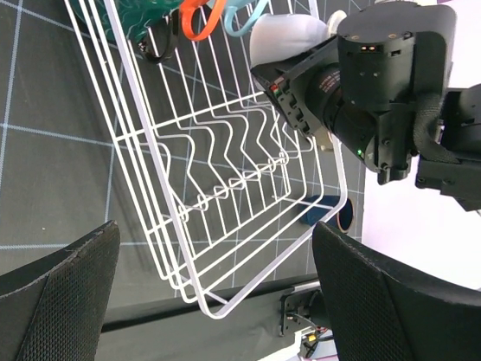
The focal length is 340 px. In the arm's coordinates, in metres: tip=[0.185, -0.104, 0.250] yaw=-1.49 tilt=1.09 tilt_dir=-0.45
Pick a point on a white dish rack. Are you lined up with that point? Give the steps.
White dish rack: at (248, 198)
Spot straight below the gripper: (40, 206)
Error right in the image ≈ 0.299 m
Error up in the image ≈ -0.001 m
Image right, in the arm's axes = (cos(yaw), sin(yaw)) = (cos(-1.49), sin(-1.49)) = (0.081, -0.997)
Image up, in the arm's axes = (-sin(yaw), cos(yaw)) = (0.997, 0.081)
Move = error right × image right + error up × image up = 0.299 × (0.081, -0.997) + (-0.001) × (0.997, 0.081) = (0.023, -0.298) m
New position = tip + move = (0.185, -0.104) + (0.023, -0.298) = (0.208, -0.402) m
Length of the move = √(0.023² + (-0.298)²) = 0.299 m
Lined up (within 0.02 m)? 0.299 ≥ 0.02, so no
